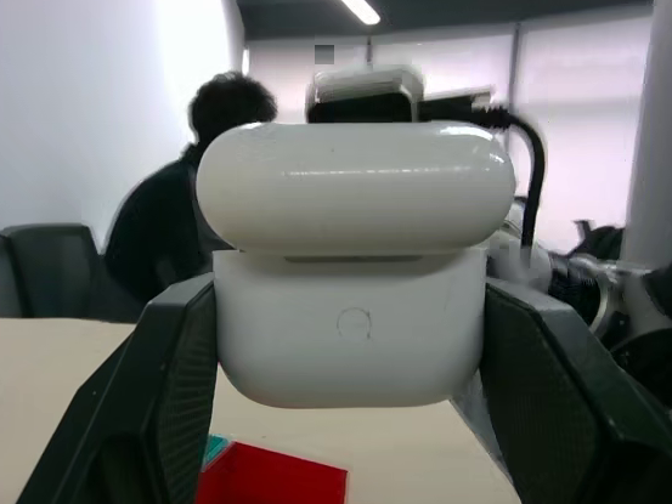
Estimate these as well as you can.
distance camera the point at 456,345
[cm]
About 8.7 cm from the camera.
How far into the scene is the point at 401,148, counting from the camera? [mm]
I'd say 79 mm.
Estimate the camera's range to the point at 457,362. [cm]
Roughly 8.7 cm from the viewpoint.
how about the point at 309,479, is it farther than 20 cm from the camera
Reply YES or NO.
YES
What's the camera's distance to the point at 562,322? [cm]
Around 7.5 cm.
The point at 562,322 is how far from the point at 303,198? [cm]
Around 4.5 cm.
